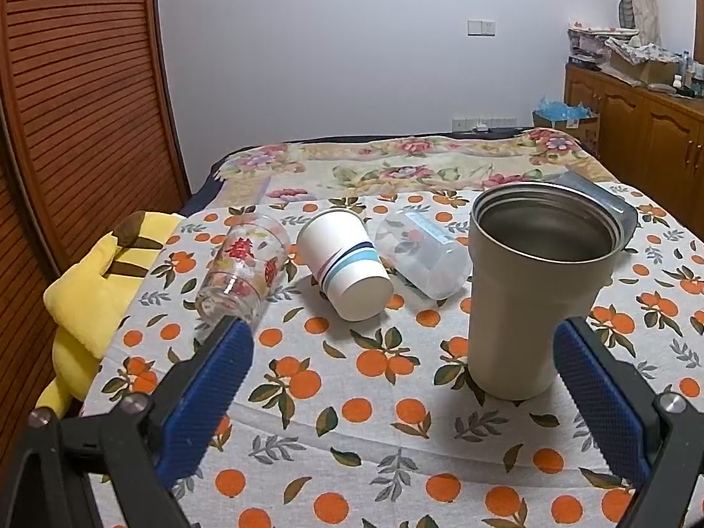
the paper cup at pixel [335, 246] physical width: 5.5 centimeters
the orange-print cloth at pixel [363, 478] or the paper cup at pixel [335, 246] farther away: the paper cup
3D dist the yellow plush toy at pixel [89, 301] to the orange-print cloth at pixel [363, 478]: 47.4 centimeters
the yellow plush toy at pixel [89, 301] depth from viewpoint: 40.7 centimeters
